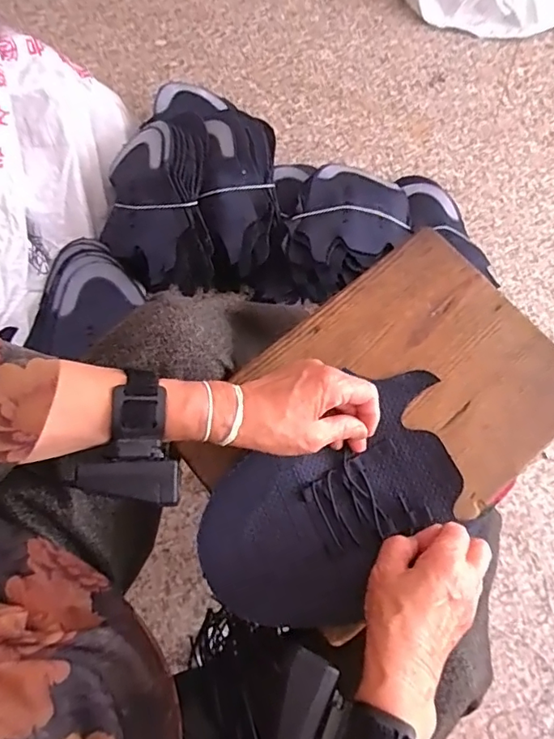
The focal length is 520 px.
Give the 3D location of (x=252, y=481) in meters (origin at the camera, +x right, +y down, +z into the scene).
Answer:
(-0.021, 0.095, 0.441)

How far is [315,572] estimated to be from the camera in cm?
42.0

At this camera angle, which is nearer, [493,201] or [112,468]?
[112,468]

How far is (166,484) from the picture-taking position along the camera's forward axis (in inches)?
14.26

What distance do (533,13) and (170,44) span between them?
0.751 meters

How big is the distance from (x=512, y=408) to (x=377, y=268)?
181mm

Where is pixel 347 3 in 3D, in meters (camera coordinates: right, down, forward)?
(0.150, -0.775, 1.108)

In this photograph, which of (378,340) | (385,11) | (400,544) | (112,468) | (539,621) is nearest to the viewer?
(112,468)

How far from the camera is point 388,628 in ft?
1.124

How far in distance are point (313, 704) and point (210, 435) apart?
7.11 inches

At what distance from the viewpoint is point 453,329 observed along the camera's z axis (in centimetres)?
49.6

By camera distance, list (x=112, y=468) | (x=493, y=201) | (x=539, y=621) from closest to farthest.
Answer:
(x=112, y=468)
(x=539, y=621)
(x=493, y=201)

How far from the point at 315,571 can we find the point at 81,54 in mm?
1160

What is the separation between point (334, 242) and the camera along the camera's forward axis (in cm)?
81.1

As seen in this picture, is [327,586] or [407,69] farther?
[407,69]

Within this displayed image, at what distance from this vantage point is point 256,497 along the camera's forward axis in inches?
17.25

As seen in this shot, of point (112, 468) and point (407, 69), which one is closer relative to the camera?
point (112, 468)

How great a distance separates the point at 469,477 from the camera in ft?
1.501

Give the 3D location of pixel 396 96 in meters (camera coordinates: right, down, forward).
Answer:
(0.244, -0.559, 1.070)

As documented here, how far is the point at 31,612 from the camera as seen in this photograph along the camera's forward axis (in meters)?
0.360

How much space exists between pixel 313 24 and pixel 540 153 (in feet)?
1.763

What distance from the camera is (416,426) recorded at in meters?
0.468

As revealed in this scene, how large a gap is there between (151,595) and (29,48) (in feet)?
2.781
